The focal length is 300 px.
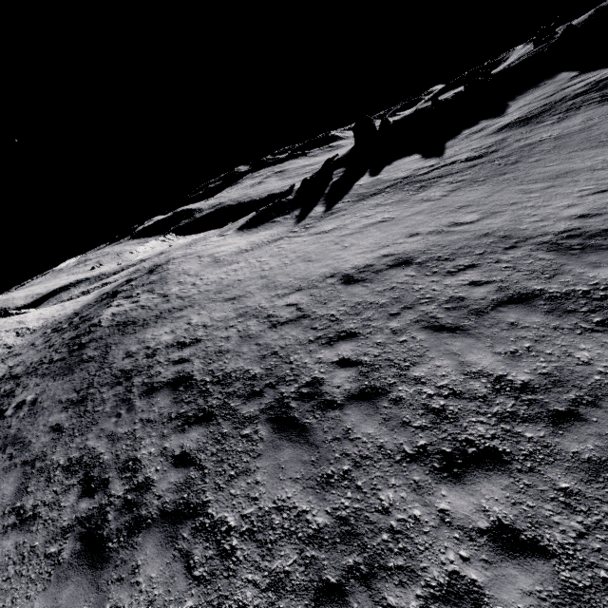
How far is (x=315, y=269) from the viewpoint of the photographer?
42.7 ft

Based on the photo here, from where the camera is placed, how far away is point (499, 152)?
18.4 m

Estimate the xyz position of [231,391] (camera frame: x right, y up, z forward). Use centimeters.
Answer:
(-186, -225, 778)

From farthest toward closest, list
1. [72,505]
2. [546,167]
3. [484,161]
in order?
1. [484,161]
2. [546,167]
3. [72,505]

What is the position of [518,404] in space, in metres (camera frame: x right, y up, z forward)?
(3.48, -1.63, 4.94)

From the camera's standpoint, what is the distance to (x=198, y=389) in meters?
8.34

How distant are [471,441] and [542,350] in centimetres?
236

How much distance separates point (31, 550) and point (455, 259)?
12285mm

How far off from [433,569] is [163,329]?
12320 millimetres

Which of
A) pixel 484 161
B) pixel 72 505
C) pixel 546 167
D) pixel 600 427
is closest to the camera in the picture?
pixel 600 427

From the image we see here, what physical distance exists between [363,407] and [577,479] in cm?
313

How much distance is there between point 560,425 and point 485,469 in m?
1.32

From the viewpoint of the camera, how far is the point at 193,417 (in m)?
7.48

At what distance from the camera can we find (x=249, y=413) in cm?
692

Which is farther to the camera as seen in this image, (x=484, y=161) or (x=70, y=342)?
(x=484, y=161)

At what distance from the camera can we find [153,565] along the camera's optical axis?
489 centimetres

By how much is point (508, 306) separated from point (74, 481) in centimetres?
1079

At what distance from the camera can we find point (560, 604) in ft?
10.3

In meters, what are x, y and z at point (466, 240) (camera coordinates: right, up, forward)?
(5.47, 2.12, 10.21)

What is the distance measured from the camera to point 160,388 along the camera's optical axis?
358 inches

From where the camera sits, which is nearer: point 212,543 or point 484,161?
point 212,543

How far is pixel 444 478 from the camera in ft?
14.6
